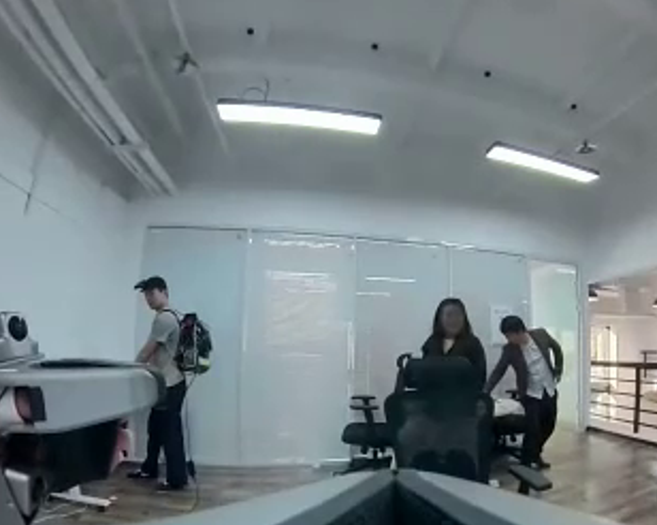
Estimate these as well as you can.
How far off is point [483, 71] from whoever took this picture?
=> 2.73 m
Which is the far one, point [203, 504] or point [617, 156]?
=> Point [617, 156]
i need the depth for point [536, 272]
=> 3.66 m
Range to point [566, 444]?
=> 2.75 m
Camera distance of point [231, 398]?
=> 3.08 m
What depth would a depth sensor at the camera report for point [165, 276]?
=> 3.32 m
